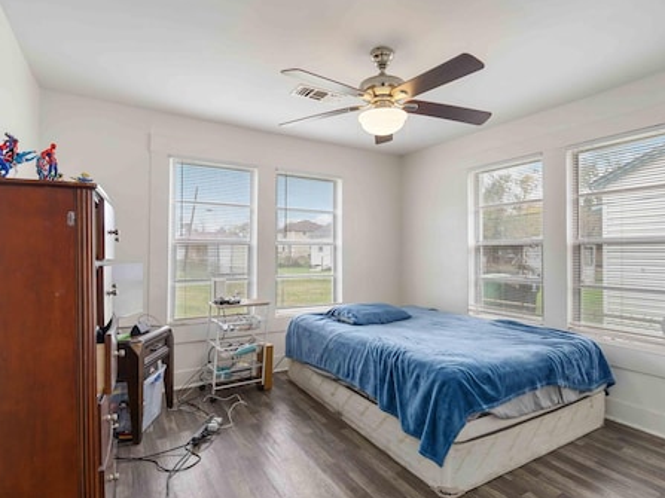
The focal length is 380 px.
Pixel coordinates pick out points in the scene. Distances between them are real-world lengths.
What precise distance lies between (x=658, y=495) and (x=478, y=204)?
119 inches

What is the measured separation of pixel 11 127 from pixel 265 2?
1803 mm

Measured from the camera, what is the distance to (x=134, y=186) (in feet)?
12.1

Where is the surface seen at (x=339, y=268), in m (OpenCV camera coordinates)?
(0.12, 0.26, 4.79)

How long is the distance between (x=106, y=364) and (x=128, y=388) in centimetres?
114

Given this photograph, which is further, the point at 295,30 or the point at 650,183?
the point at 650,183

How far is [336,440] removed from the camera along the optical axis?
2.66m

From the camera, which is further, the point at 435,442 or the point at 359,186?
the point at 359,186

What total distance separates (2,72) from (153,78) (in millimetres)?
957

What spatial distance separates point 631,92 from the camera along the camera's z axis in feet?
9.51

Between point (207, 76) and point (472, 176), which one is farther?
point (472, 176)

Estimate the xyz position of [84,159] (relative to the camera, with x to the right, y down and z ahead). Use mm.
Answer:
(-2176, -780, 3517)

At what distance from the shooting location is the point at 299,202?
4580 millimetres

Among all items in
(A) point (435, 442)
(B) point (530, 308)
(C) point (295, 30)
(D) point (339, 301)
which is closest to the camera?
(A) point (435, 442)

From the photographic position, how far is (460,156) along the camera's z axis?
437 cm

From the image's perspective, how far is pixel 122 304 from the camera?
2.64 meters

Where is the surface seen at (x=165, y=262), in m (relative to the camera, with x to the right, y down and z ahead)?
(-1.61, 0.14, 3.81)

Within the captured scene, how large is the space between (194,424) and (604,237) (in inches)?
148

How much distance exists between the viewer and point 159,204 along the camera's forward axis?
12.5 ft

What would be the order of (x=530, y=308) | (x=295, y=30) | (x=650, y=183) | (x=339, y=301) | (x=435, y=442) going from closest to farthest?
1. (x=435, y=442)
2. (x=295, y=30)
3. (x=650, y=183)
4. (x=530, y=308)
5. (x=339, y=301)

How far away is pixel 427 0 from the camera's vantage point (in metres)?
2.05

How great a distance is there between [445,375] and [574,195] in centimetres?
234

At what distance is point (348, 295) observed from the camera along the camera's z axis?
15.8ft
